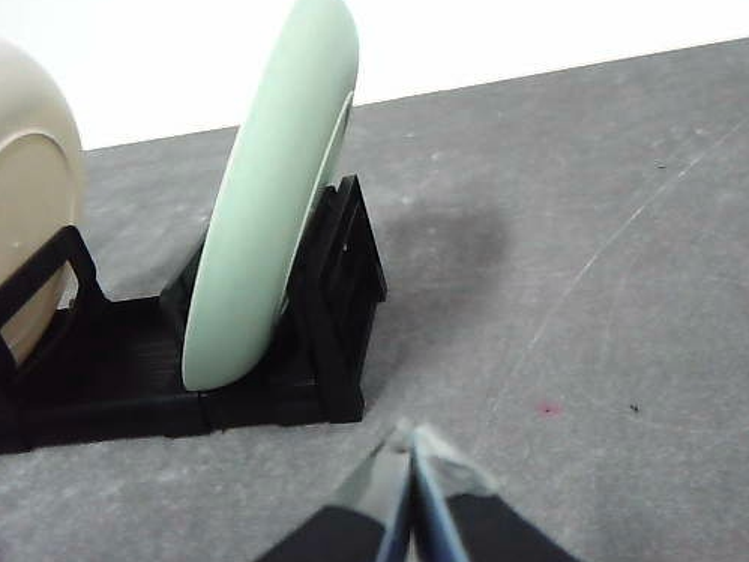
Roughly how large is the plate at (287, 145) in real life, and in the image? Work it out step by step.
Actual span ≈ 17.5 cm
Edge pixels: (200, 390), (341, 0)
Apparent span = √((341 − 200)² + (390 − 0)²) = 415 px
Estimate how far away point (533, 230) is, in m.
0.448
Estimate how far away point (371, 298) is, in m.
0.396
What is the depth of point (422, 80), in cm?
74.8
